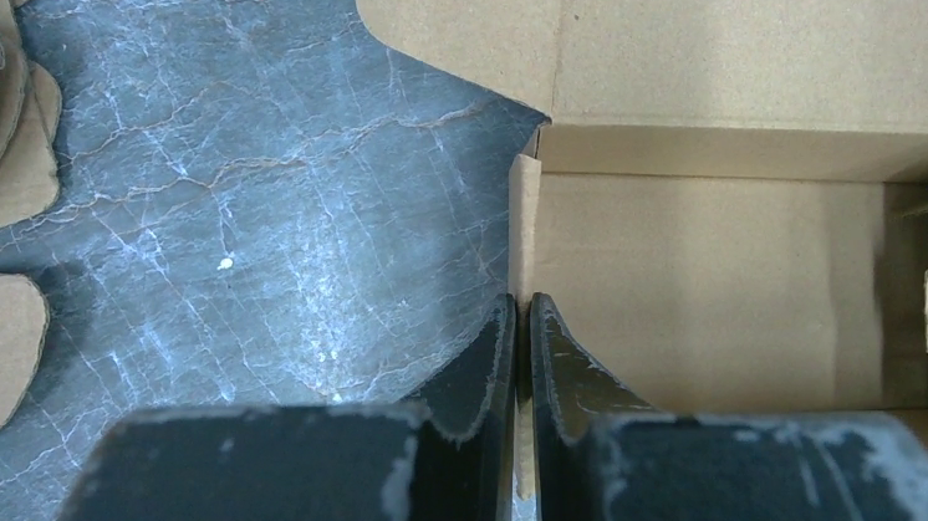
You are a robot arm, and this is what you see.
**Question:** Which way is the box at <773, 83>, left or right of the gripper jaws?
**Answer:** That's right.

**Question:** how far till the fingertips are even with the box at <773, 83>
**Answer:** Around 0.043 m to go.

